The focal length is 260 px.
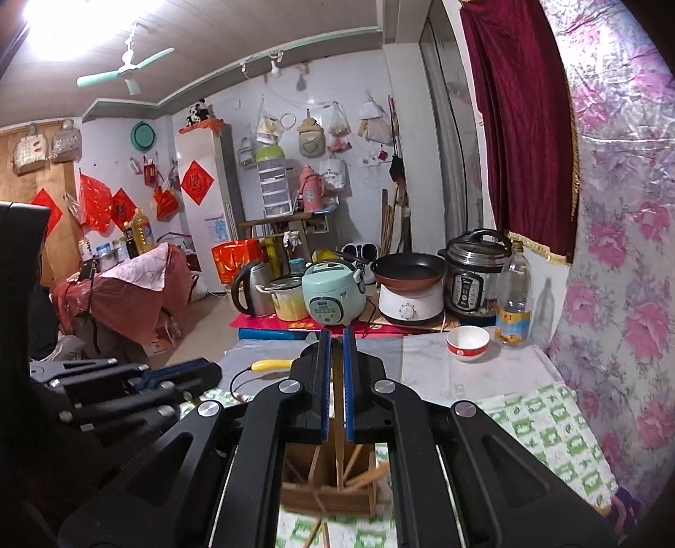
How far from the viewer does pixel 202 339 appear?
1.757 metres

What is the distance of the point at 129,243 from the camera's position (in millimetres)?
1368

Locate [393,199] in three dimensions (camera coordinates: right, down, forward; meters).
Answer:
(0.497, -0.632, 2.221)

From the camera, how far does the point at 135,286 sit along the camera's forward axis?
4.143ft

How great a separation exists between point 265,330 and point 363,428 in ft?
3.113

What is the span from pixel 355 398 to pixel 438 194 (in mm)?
2190

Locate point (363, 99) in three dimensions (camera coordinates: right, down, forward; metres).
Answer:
(0.224, -1.509, 1.936)

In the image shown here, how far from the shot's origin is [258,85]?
6.636 feet

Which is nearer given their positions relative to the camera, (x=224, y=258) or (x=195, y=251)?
(x=224, y=258)

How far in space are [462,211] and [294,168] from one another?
1.566m

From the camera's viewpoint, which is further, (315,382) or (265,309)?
(265,309)

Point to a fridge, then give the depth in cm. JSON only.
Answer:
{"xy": [207, 202], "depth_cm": 218.4}

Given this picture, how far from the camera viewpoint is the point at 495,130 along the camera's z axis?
708 mm

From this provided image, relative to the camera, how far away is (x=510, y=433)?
1.085 ft

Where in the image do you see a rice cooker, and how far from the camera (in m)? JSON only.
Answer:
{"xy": [333, 293], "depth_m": 0.826}

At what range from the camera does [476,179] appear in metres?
1.924

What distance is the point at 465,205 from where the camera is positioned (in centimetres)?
201.5

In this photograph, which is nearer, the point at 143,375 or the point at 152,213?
the point at 143,375

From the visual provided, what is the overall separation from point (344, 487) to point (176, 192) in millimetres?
3084

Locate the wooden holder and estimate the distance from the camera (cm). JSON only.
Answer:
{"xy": [329, 489], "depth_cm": 22.6}
